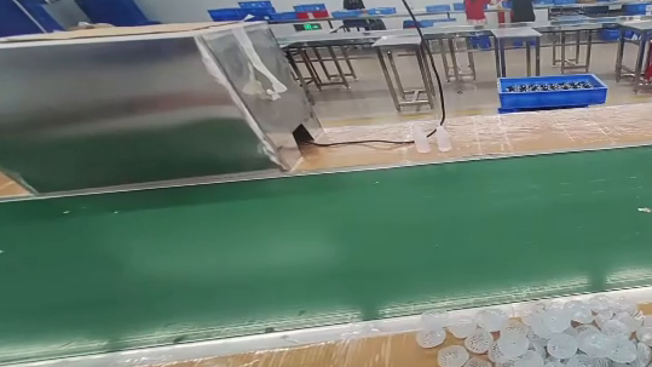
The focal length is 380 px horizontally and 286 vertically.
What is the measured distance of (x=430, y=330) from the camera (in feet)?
1.536

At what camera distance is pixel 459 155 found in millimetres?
1017

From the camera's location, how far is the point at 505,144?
1.002 metres

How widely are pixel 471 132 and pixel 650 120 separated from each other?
1.806 ft

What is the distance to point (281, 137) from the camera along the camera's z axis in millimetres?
1246

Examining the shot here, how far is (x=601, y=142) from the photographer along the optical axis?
84.8cm

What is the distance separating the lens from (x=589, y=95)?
1.797 m

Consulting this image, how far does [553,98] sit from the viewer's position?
6.516ft

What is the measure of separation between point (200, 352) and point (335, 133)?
1.034 meters

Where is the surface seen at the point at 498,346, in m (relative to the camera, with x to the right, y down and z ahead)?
(0.180, 0.253, 0.392)

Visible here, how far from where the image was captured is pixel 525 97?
2053 mm

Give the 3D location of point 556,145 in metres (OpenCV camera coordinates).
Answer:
(0.568, -0.156, 0.903)

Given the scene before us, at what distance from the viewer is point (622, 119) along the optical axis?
95.6 centimetres

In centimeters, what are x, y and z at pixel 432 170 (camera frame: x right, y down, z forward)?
(26.0, -5.5, 103.3)
